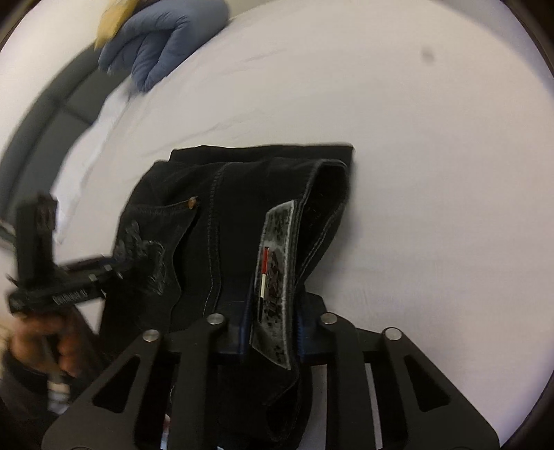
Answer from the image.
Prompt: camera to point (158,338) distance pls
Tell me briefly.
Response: Roughly 63 mm from the viewpoint.

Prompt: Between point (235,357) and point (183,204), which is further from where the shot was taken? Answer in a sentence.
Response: Point (183,204) is the more distant one.

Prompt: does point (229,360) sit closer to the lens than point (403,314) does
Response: yep

